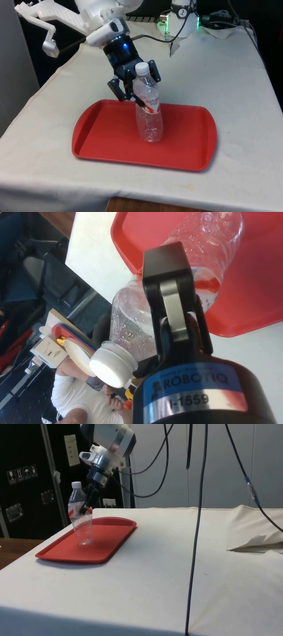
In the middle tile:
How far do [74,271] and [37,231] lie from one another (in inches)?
77.14

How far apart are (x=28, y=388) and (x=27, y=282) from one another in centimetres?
225.8

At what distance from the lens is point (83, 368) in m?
1.355

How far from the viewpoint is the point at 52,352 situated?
1.364 meters

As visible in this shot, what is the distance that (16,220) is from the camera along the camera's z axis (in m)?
1.853

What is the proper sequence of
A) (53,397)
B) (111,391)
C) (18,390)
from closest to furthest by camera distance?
(111,391) < (53,397) < (18,390)

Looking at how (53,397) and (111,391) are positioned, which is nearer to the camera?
(111,391)

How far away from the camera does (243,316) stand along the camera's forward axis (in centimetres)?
41.0

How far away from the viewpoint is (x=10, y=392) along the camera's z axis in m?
3.656

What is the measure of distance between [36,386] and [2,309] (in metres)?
1.995

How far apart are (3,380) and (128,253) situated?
379.0cm

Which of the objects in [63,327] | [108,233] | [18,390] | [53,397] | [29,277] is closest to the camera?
[108,233]

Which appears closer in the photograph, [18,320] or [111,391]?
[111,391]

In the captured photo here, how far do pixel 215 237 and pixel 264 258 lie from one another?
0.103 m

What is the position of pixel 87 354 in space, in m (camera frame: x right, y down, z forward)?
(-0.244, 0.138, 1.191)

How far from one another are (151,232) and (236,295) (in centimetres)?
15.5

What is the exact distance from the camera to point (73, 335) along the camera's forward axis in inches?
47.54

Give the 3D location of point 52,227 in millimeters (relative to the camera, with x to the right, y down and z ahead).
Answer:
(-718, -754, 2154)

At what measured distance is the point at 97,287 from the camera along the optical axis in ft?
2.068

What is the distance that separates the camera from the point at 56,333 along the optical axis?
1.300m

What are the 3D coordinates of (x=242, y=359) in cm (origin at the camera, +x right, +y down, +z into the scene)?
(18.7, 6.9, 50.7)

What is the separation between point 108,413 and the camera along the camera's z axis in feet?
6.020

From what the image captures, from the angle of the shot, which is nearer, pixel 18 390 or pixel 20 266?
pixel 20 266
